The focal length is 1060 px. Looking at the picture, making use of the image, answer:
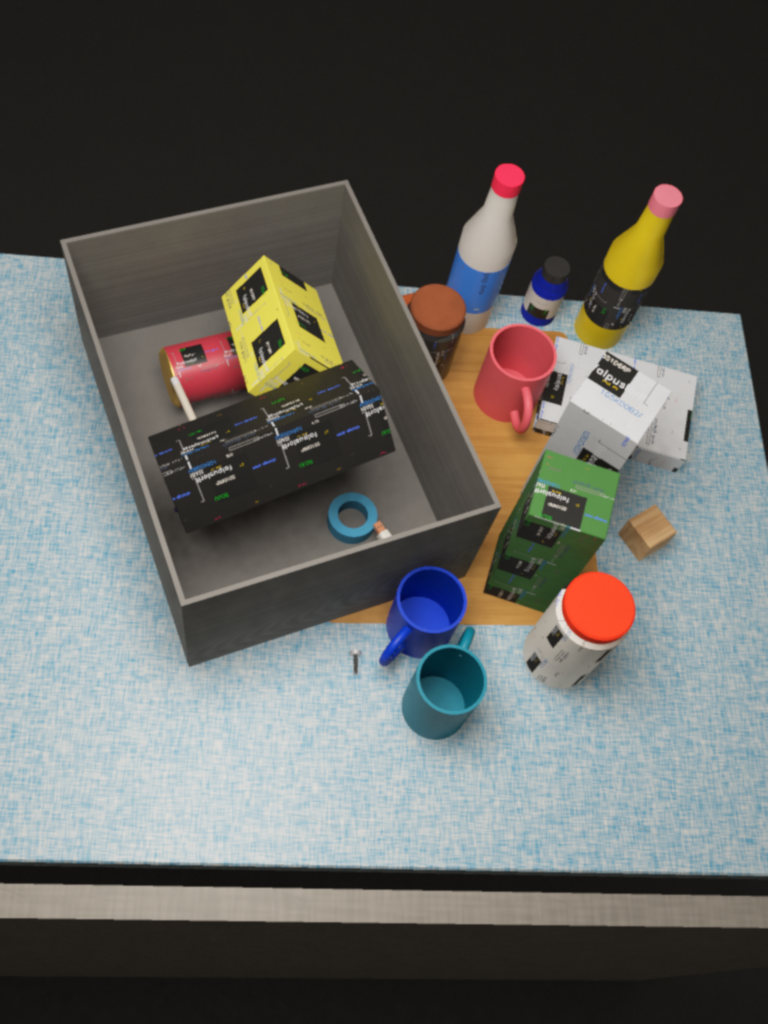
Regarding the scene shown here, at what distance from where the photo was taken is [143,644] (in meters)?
1.04

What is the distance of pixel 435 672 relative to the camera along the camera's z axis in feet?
3.45

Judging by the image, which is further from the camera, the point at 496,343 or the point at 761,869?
the point at 496,343

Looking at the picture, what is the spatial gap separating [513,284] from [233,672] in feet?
4.22

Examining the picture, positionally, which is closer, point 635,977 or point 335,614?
point 335,614

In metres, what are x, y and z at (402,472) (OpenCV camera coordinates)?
(0.020, -0.043, 1.162)

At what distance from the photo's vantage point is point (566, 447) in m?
1.05

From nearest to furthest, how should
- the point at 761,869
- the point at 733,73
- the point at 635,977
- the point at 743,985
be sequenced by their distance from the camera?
the point at 761,869, the point at 635,977, the point at 743,985, the point at 733,73

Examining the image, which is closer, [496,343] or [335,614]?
[335,614]

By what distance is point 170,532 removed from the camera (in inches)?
43.16

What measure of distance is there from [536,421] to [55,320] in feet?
1.82

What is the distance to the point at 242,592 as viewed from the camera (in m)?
0.91

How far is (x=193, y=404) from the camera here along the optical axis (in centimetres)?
116.5

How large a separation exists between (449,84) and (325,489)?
59.27 inches

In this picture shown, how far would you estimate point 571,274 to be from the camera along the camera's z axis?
213.5cm

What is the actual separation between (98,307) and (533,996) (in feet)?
3.72

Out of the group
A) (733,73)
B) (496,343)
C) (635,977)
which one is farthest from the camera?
(733,73)

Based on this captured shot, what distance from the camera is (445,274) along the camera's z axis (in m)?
2.09

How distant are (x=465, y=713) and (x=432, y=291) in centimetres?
45.4

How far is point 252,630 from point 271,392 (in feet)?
0.74

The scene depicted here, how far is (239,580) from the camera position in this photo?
1.08 meters

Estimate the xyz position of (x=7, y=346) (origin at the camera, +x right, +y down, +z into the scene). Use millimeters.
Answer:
(-415, -182, 1170)

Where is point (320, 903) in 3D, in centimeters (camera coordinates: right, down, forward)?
(-4.1, 25.3, 68.6)
